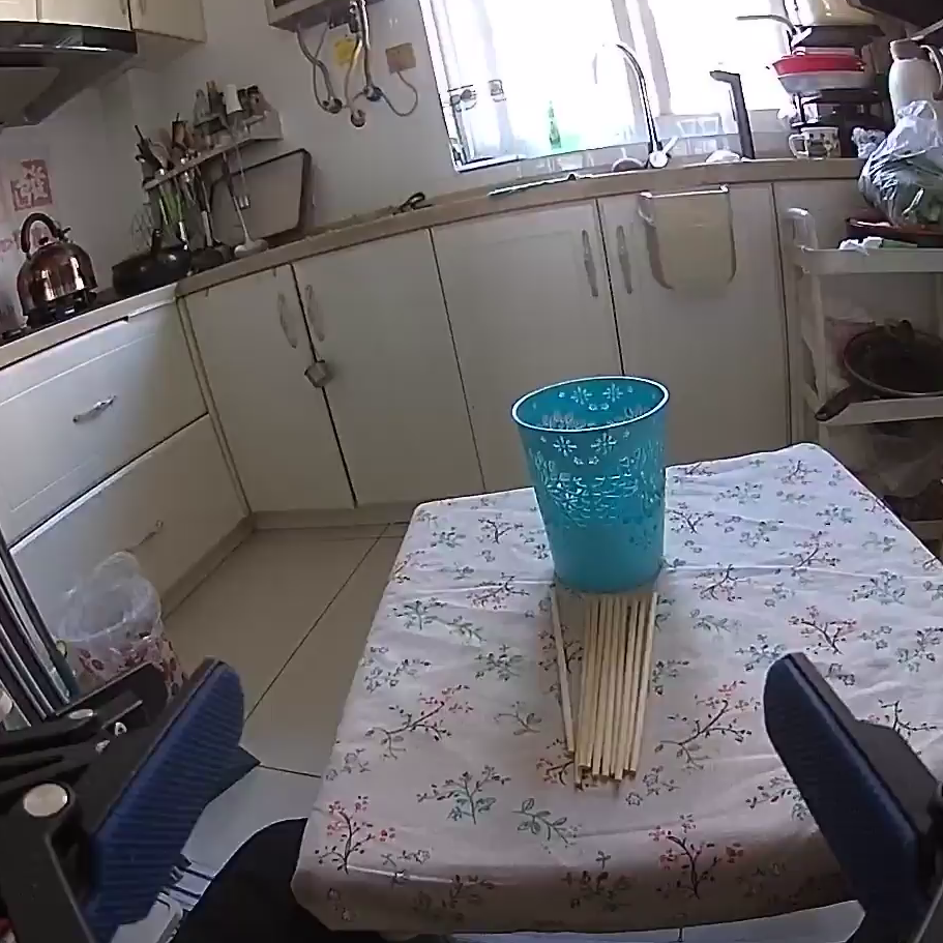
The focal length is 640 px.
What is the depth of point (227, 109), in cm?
162.8
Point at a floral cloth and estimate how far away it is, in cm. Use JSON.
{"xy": [453, 815], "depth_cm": 34.8}
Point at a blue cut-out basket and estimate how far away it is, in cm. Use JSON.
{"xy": [592, 436], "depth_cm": 46.9}
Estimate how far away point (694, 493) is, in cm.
66.9
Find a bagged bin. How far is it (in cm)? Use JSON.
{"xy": [109, 632], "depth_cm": 94.8}
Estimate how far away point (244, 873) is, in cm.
34.5
